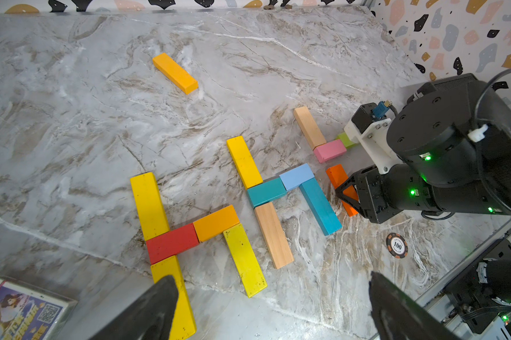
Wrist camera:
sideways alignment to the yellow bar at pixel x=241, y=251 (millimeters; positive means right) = -43
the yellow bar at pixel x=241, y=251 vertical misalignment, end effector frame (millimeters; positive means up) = -127
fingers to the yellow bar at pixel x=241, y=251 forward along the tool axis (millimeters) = 136
